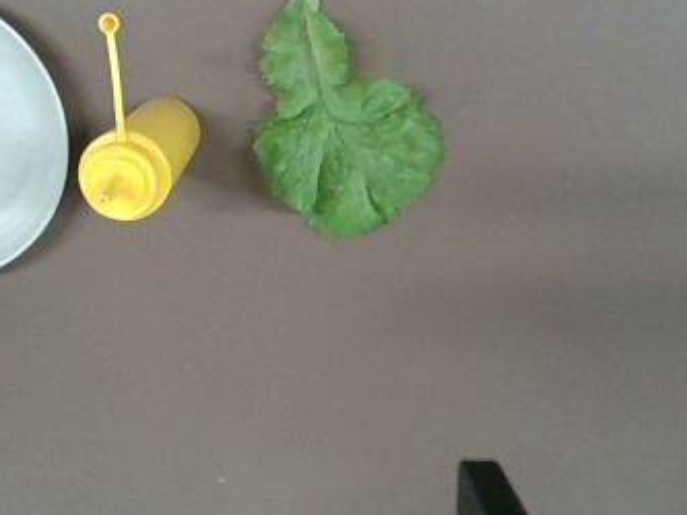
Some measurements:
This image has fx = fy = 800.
1. What vertical offset, in the gripper frame, lies between the lettuce at [339, 128] and the gripper's approach axis?
(a) 5.7cm down (b) 5.7cm up
b
2. Work out how far left or right the lettuce at [339, 128] is from the claw.
(a) 5.1cm to the right (b) 5.1cm to the left
a
3. depth of the lettuce at [339, 128]
(a) 93.7cm (b) 52.8cm
b
